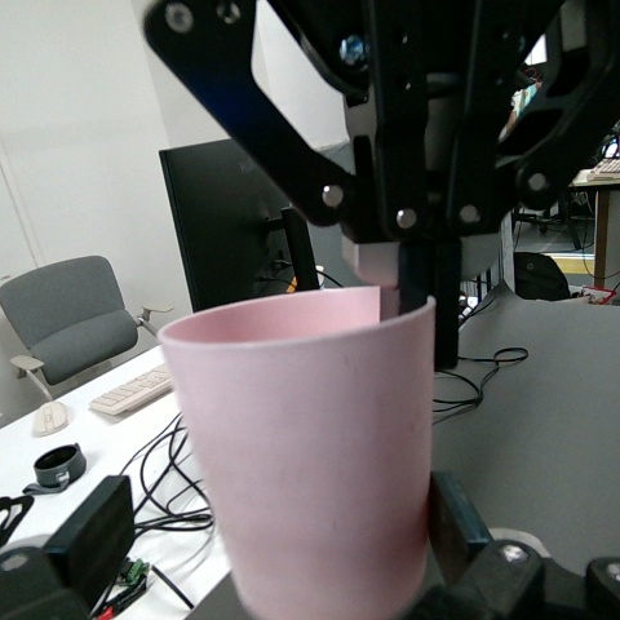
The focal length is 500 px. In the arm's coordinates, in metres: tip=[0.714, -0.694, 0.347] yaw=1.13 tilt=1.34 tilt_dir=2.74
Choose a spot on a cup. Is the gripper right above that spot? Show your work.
Cup: at (309, 441)
Going straight down, the gripper lands: below the image
Offset right in the image ≈ 0.018 m
Offset up in the image ≈ -0.040 m, ignoring height (the point only appears above the landing spot because of the viewpoint)
Image right, in the arm's axes = (cos(yaw), sin(yaw)) = (cos(1.13), sin(1.13)) = (0.427, 0.904)
Image up, in the arm's axes = (-sin(yaw), cos(yaw)) = (-0.904, 0.427)
Move = offset right · image right + offset up · image up = 0.018 · (0.427, 0.904) + (-0.040) · (-0.904, 0.427) = (0.044, -0.001) m
Goal = tip + move = (0.714, -0.694) + (0.044, -0.001) = (0.758, -0.695) m
Distance to move = √(0.044² + (-0.001)²) = 0.044 m
Lined up (within 0.02 m)? 0.044 ≥ 0.02, so no
